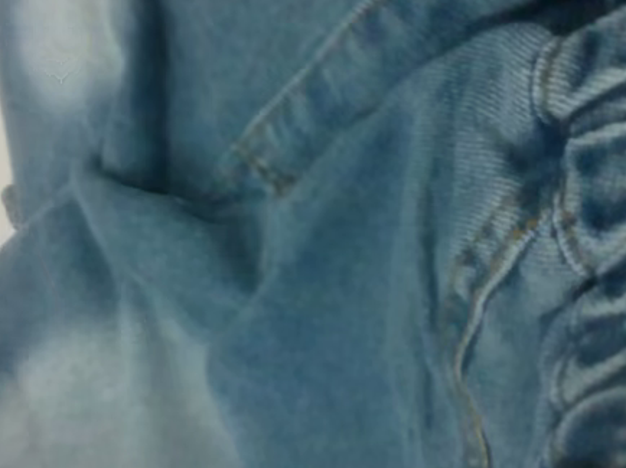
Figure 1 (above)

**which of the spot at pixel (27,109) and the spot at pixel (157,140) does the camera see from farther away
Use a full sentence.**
Between the spot at pixel (27,109) and the spot at pixel (157,140), the greater distance from the camera belongs to the spot at pixel (27,109).

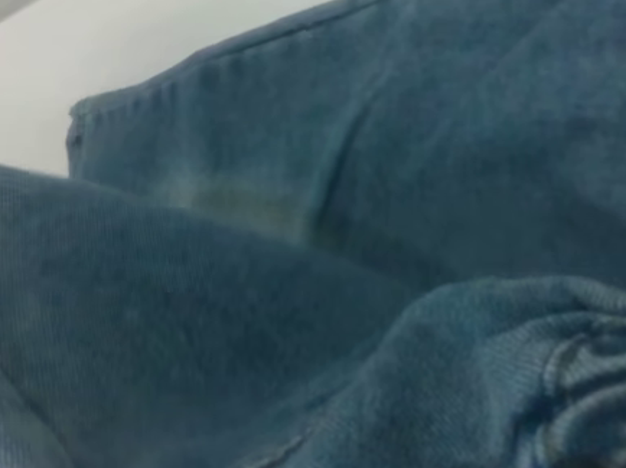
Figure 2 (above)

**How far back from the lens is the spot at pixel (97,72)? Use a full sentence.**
The camera depth at the spot at pixel (97,72) is 57.3 cm.

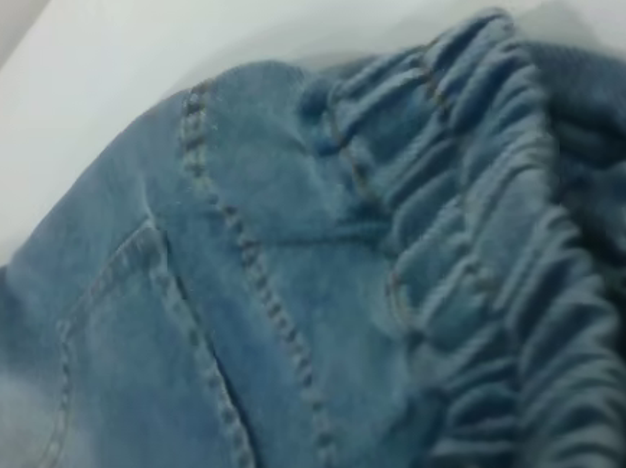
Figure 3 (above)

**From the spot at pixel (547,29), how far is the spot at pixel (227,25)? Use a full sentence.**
Going straight from the spot at pixel (547,29) to the spot at pixel (227,25) covers 12.7 cm.

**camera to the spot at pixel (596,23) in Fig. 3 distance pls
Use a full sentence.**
The camera's distance to the spot at pixel (596,23) in Fig. 3 comes out to 18.4 cm.

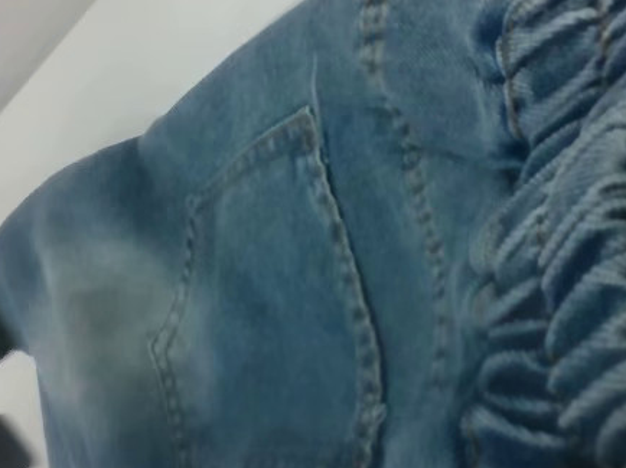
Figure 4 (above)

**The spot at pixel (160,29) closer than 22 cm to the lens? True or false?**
false

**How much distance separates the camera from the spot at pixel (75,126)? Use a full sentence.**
The camera sees the spot at pixel (75,126) at a depth of 53.3 cm.

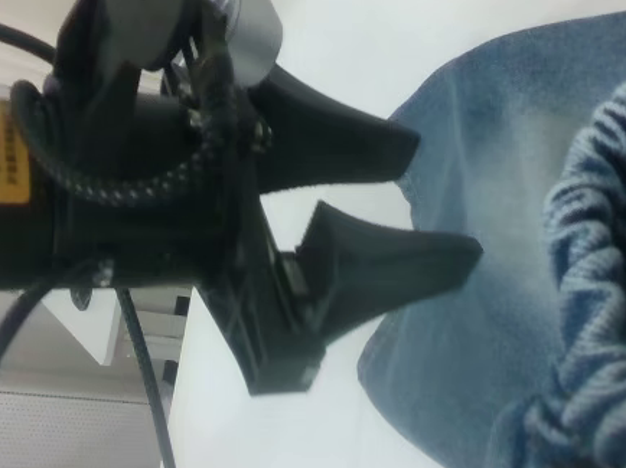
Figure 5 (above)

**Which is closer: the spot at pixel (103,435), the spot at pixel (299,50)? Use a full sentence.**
Of the spot at pixel (103,435) and the spot at pixel (299,50), nearest the camera position is the spot at pixel (299,50).

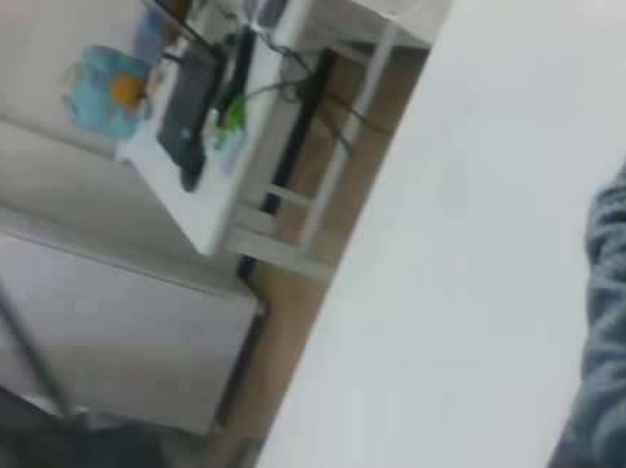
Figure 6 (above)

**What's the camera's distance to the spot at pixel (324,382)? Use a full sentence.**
From the lens, the spot at pixel (324,382) is about 69.6 cm away.

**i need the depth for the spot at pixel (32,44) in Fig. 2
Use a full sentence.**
The distance between the lens and the spot at pixel (32,44) in Fig. 2 is 66.2 cm.

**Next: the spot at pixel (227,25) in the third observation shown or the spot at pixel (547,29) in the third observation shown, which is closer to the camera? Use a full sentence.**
Of the spot at pixel (227,25) in the third observation shown and the spot at pixel (547,29) in the third observation shown, the camera is closer to the spot at pixel (547,29) in the third observation shown.

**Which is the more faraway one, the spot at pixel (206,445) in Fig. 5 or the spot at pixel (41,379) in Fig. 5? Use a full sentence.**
Between the spot at pixel (206,445) in Fig. 5 and the spot at pixel (41,379) in Fig. 5, the one lying at greater depth is the spot at pixel (41,379) in Fig. 5.

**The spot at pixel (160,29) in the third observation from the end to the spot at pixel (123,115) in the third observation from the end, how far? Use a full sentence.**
Going straight from the spot at pixel (160,29) in the third observation from the end to the spot at pixel (123,115) in the third observation from the end covers 6.4 cm.

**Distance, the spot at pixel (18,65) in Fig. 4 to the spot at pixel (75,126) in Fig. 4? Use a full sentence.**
The spot at pixel (18,65) in Fig. 4 and the spot at pixel (75,126) in Fig. 4 sit about 18.5 cm from each other.

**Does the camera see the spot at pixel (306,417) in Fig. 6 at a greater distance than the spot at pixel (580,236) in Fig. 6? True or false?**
true

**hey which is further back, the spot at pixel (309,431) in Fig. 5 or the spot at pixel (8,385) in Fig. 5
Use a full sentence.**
Between the spot at pixel (309,431) in Fig. 5 and the spot at pixel (8,385) in Fig. 5, the more distant from the lens is the spot at pixel (8,385) in Fig. 5.

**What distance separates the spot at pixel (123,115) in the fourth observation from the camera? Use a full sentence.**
The camera sees the spot at pixel (123,115) in the fourth observation at a depth of 47.2 cm.

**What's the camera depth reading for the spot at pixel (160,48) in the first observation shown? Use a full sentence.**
The distance from the camera to the spot at pixel (160,48) in the first observation shown is 32.4 cm.

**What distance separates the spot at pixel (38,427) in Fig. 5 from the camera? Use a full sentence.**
The distance from the camera to the spot at pixel (38,427) in Fig. 5 is 284.3 cm.

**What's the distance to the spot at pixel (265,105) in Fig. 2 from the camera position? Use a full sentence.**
Measured from the camera, the spot at pixel (265,105) in Fig. 2 is 42.2 cm away.

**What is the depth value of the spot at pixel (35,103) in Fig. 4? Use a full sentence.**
The distance between the lens and the spot at pixel (35,103) in Fig. 4 is 59.8 cm.

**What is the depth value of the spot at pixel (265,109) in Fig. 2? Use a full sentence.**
The distance from the camera to the spot at pixel (265,109) in Fig. 2 is 42.2 cm.

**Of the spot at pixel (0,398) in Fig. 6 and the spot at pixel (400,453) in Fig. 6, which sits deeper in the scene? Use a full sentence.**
Of the spot at pixel (0,398) in Fig. 6 and the spot at pixel (400,453) in Fig. 6, the one farther from the camera is the spot at pixel (0,398) in Fig. 6.

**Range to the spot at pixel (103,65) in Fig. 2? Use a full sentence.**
Along the camera's viewing axis, the spot at pixel (103,65) in Fig. 2 is 56.9 cm out.

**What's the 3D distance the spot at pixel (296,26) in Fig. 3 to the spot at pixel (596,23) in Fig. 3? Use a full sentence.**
A straight line from the spot at pixel (296,26) in Fig. 3 to the spot at pixel (596,23) in Fig. 3 would be 10.2 cm long.

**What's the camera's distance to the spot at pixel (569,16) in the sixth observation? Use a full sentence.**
The estimated depth of the spot at pixel (569,16) in the sixth observation from the camera is 57.0 cm.

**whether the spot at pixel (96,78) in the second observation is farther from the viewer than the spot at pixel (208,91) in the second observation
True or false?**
true

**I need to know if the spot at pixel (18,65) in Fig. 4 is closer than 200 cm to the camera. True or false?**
true

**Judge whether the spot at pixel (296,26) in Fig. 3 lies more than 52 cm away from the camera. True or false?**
false

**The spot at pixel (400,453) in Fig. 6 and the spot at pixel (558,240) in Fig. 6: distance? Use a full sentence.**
In the real scene, the spot at pixel (400,453) in Fig. 6 and the spot at pixel (558,240) in Fig. 6 are separated by 17.7 cm, point to point.

